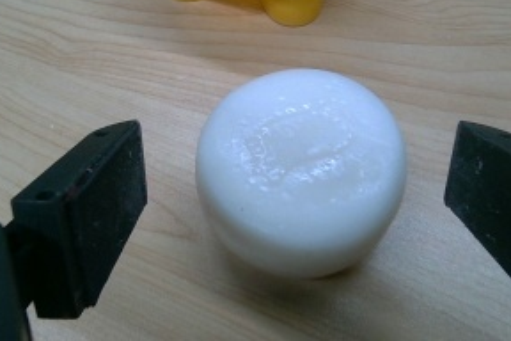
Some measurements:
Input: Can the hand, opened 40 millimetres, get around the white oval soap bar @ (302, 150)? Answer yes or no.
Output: No
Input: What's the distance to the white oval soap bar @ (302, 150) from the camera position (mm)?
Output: That's 113 millimetres.
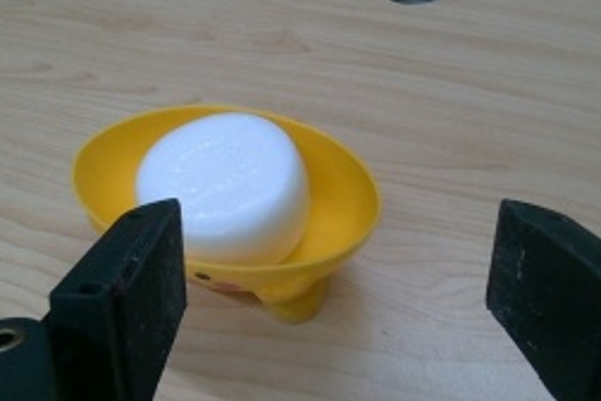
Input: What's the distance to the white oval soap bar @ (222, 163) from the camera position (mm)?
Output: That's 194 millimetres.
